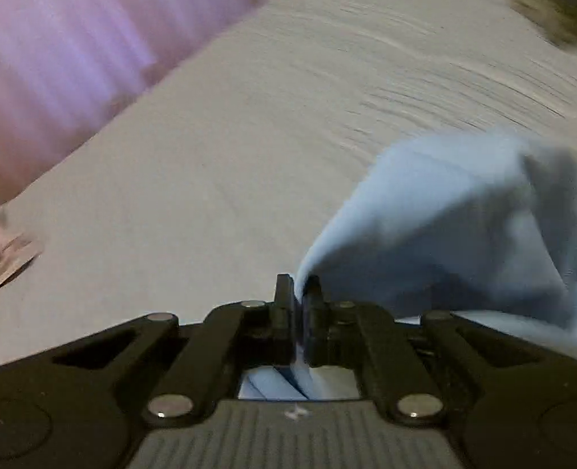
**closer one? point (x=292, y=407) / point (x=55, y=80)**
point (x=292, y=407)

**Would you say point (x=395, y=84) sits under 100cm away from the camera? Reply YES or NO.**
YES

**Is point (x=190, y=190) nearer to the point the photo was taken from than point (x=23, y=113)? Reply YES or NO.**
YES

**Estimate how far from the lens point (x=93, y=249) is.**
~73cm

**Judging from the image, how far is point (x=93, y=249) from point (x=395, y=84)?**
~61cm

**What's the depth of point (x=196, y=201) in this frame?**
~68cm

